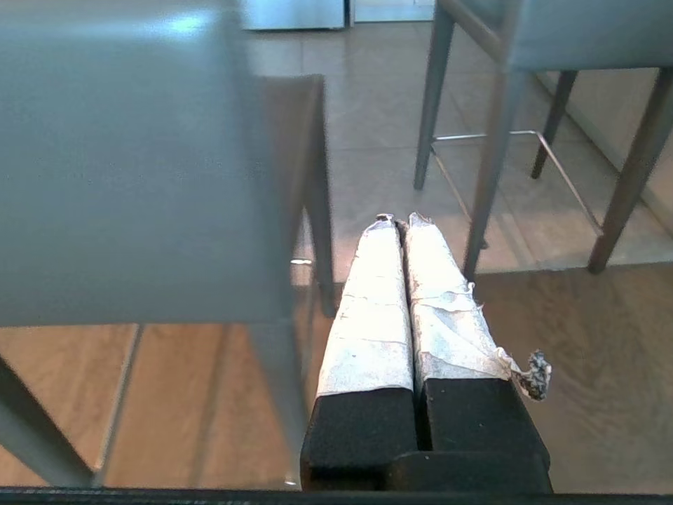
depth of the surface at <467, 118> 168.3 cm
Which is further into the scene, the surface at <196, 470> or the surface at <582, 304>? the surface at <582, 304>
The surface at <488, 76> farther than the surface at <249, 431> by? 105.9 cm
